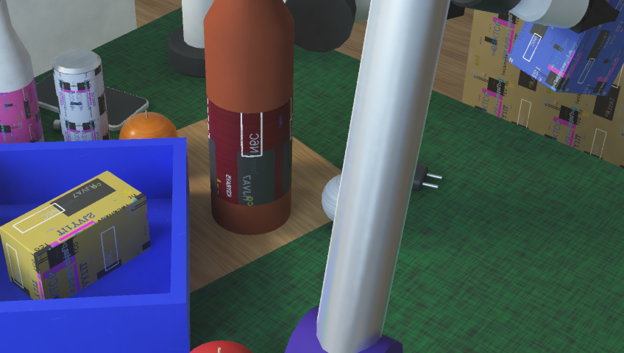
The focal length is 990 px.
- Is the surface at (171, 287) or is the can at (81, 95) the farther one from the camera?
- The can at (81, 95).
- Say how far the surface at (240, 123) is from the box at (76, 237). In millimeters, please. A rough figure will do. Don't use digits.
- One hundred ninety-four millimetres.
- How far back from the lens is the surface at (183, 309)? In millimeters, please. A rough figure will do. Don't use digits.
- Eight hundred seventy millimetres.
